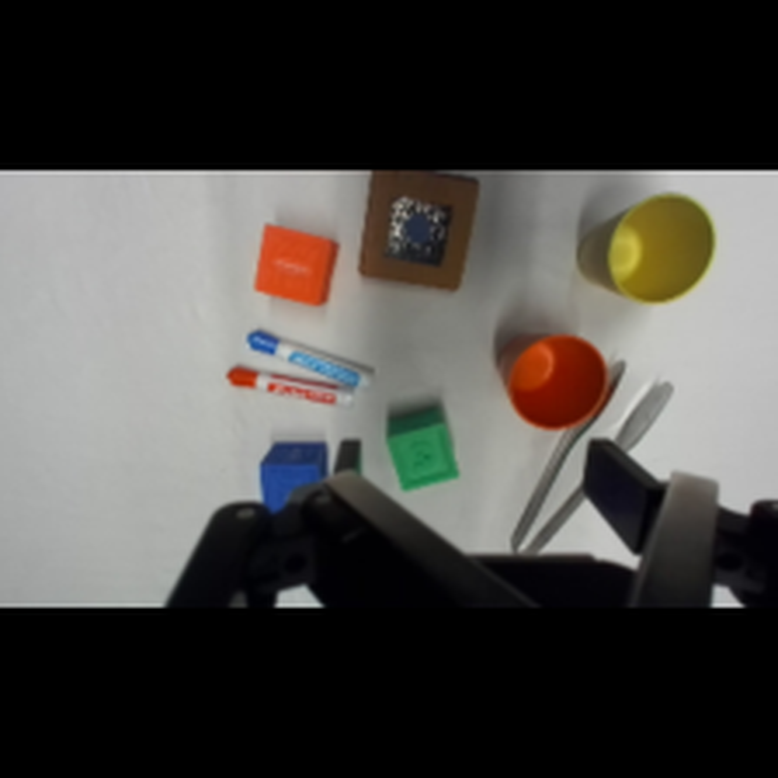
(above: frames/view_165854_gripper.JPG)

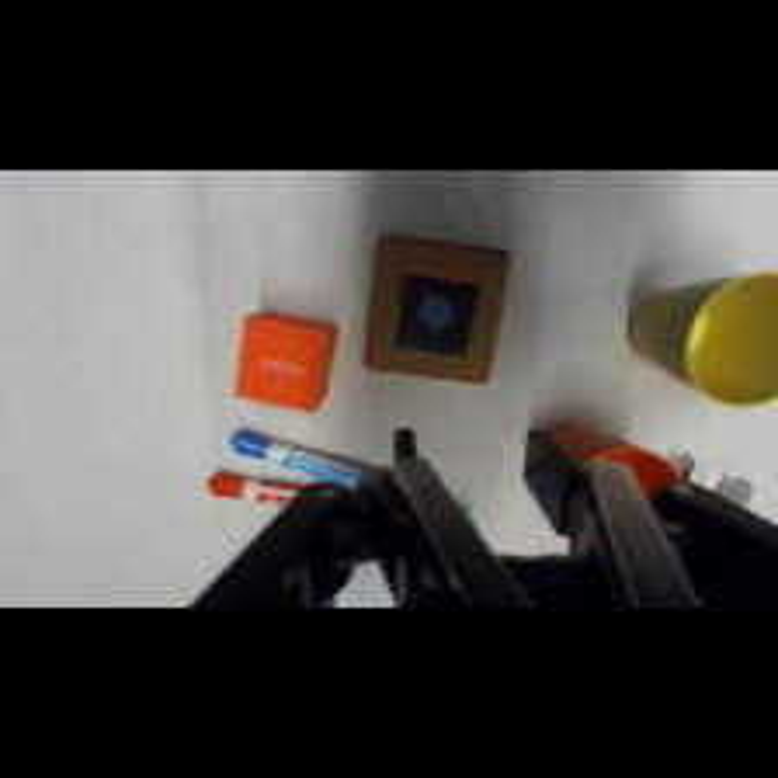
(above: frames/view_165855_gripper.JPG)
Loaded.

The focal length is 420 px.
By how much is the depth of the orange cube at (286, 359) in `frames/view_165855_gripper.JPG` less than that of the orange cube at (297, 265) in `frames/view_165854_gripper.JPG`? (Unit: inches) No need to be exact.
3
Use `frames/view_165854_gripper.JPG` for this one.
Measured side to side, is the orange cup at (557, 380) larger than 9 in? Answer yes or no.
no
